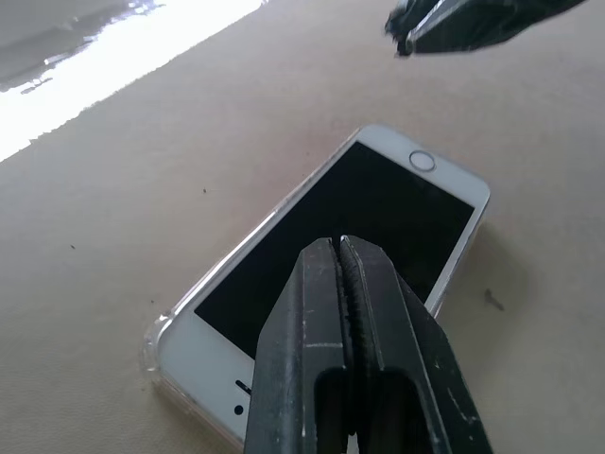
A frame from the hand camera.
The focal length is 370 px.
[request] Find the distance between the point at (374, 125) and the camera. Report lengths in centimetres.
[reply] 15.9 cm
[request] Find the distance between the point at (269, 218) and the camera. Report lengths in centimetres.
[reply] 12.7 cm
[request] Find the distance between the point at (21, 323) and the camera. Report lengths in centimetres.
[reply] 9.7 cm
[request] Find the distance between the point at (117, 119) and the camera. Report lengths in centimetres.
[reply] 14.7 cm
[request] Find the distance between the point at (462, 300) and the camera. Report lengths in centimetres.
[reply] 12.6 cm
